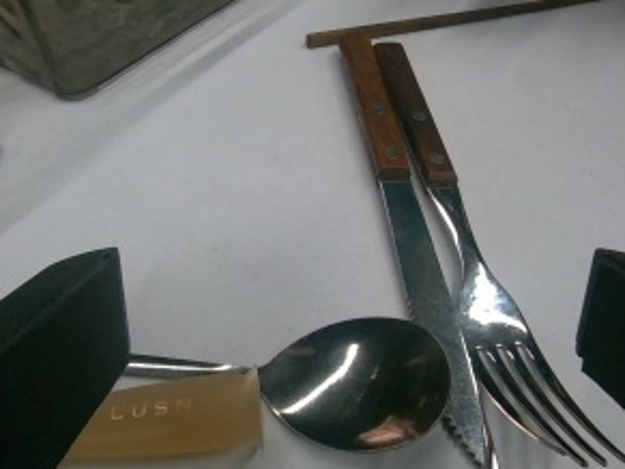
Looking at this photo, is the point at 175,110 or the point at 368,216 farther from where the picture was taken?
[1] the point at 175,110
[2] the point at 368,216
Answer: 1
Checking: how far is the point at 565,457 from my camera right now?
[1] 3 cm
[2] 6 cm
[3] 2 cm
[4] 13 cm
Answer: 4
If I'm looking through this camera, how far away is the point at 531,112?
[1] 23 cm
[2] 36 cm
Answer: 1
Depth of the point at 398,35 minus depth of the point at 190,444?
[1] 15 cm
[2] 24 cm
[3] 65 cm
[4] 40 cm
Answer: 1
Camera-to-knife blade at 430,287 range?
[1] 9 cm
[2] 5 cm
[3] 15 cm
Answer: 3
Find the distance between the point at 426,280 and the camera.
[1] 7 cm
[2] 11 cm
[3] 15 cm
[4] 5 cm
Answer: 3
